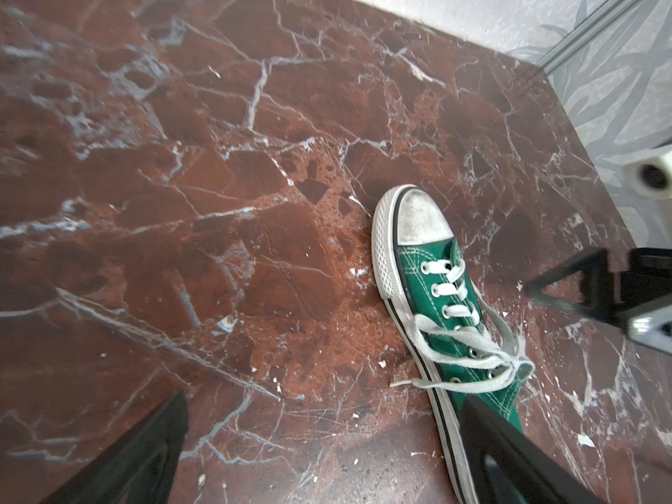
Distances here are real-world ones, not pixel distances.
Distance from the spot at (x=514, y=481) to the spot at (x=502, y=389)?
Approx. 6.0 inches.
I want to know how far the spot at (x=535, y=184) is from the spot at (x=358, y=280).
Approx. 14.8 inches.
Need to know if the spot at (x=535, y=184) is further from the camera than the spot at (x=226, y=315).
Yes.
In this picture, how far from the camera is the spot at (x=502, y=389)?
Approx. 8.0 inches.
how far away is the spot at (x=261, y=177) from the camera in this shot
Approx. 9.1 inches.
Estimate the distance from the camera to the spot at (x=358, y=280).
Approx. 9.5 inches.
